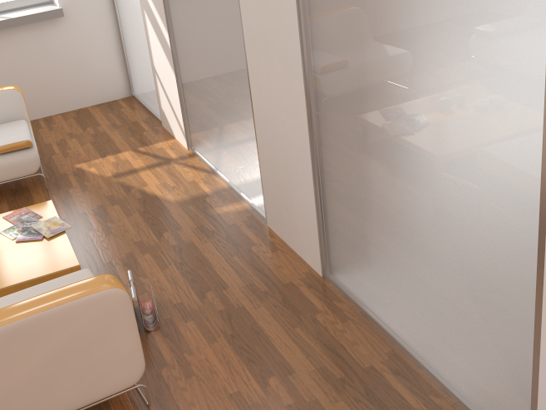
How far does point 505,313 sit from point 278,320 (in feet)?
4.37

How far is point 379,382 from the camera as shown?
3.19 m

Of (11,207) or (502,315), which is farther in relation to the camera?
(11,207)

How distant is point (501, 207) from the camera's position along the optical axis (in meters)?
2.43

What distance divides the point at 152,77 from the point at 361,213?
3.50 metres

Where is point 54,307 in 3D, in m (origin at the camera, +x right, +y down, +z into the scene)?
(-0.83, 0.39, 2.75)

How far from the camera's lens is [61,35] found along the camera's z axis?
682 centimetres

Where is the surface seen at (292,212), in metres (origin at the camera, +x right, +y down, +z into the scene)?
(0.11, 0.04, 4.10)

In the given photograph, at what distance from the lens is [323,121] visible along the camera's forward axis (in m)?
3.46

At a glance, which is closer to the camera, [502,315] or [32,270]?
[502,315]

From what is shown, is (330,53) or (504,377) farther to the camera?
(330,53)

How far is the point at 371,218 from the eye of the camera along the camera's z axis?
3294mm

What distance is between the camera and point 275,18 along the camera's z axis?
141 inches

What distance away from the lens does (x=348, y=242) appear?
3583mm

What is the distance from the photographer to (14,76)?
22.2 ft

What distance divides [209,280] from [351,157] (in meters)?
1.20

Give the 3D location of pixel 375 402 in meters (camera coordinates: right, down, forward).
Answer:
(0.41, 0.81, 3.08)

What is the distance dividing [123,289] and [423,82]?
1373 mm

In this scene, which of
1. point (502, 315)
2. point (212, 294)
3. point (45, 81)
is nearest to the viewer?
point (502, 315)

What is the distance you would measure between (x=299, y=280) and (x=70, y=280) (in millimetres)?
1206

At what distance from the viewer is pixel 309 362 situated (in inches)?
132

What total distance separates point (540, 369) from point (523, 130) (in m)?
0.79

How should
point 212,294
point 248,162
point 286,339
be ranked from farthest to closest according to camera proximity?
point 248,162
point 212,294
point 286,339
